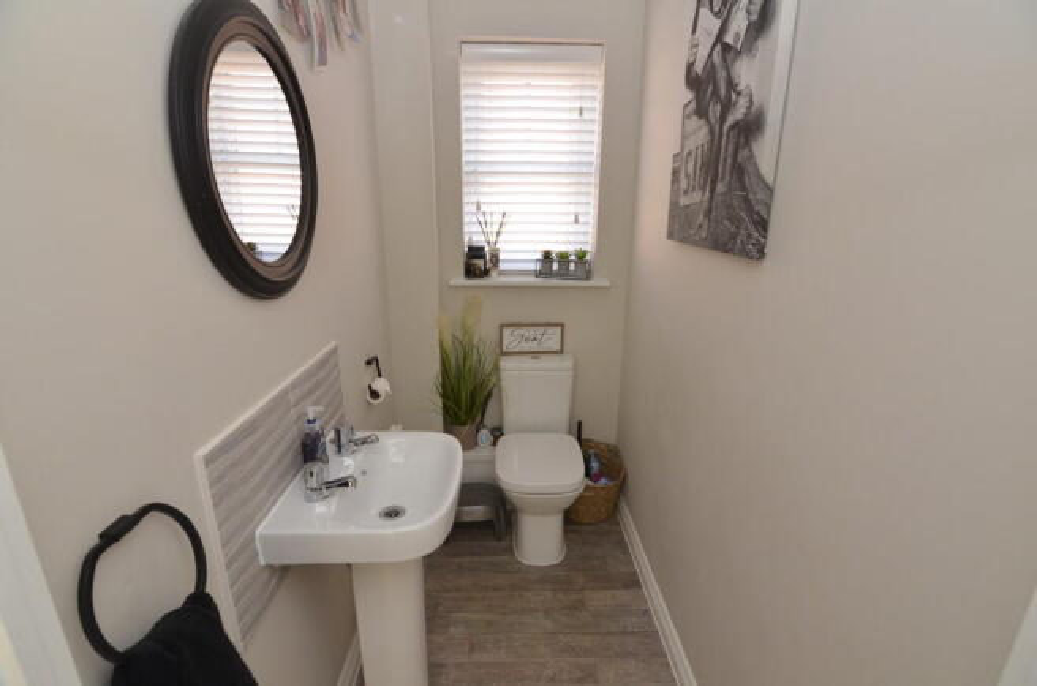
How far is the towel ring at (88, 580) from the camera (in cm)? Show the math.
Edges: (80, 626), (198, 530)
Physical size ≈ 20.2 cm
Size in the image = sqrt((198 - 80)^2 + (626 - 530)^2) = 152 px
Focal length ≈ 460 px
Depth = focal length * physical size / size in the image = 460 * 20.2 / 152 = 61.1 cm
